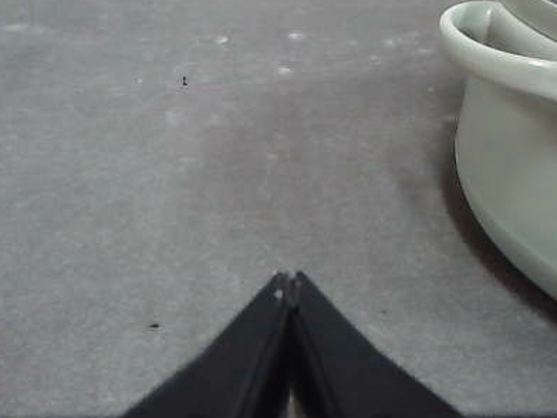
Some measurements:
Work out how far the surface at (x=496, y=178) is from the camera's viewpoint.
Roughly 273 mm.
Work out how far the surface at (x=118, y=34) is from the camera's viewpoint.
Roughly 563 mm.
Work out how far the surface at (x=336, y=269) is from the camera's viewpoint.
Roughly 309 mm.
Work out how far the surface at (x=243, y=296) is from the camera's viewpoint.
Roughly 295 mm.
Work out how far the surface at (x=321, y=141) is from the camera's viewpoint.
Roughly 406 mm.
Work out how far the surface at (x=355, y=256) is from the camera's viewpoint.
Roughly 316 mm.
